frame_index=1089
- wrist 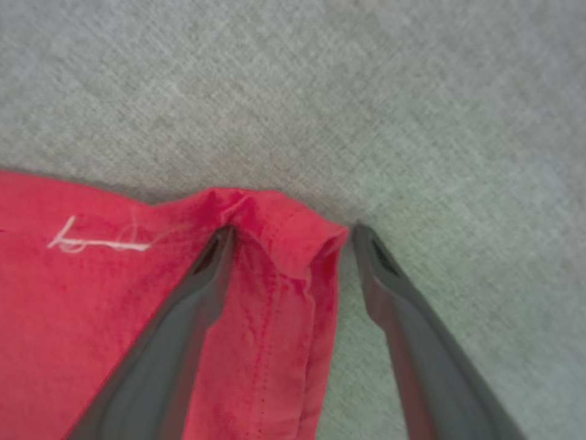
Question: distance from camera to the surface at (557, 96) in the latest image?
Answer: 8.7 centimeters.

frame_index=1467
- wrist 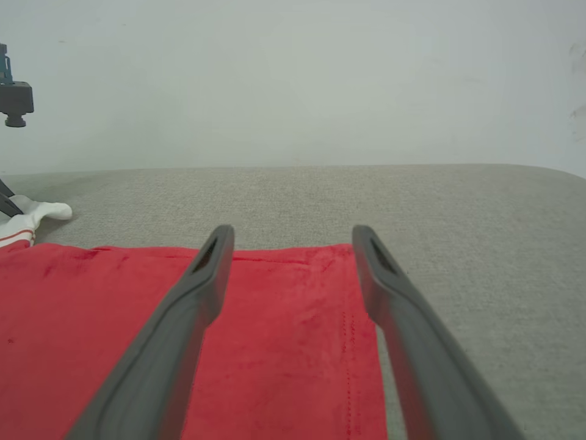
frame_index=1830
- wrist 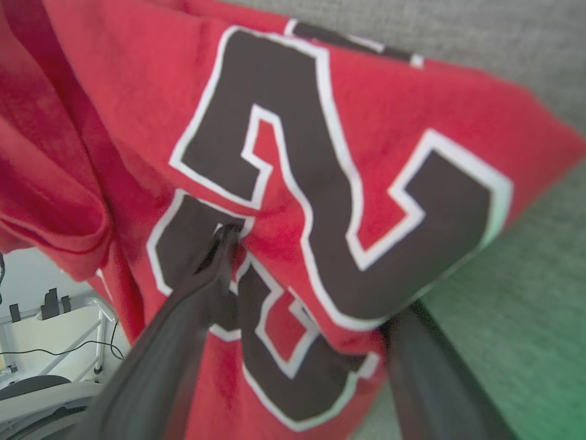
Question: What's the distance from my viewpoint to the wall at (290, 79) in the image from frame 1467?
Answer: 48.0 centimeters.

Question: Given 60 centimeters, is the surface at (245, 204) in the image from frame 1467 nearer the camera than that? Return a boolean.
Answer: True

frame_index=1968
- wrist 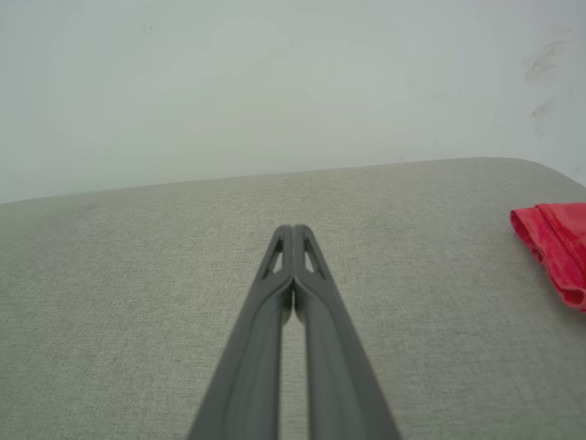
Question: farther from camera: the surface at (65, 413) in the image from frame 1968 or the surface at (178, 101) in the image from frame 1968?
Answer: The surface at (178, 101) in the image from frame 1968.

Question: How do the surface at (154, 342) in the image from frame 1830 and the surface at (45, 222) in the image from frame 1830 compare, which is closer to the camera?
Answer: The surface at (154, 342) in the image from frame 1830.

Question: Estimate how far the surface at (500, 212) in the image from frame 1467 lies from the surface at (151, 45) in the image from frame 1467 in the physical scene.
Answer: 53.0 centimeters.

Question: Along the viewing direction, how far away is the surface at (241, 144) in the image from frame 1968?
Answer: 65.6 centimeters.

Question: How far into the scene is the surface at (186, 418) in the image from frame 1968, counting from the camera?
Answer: 18.7 centimeters.

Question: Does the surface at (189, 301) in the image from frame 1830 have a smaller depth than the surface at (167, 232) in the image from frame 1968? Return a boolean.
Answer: True

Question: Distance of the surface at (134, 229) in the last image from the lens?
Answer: 36.9 centimeters.

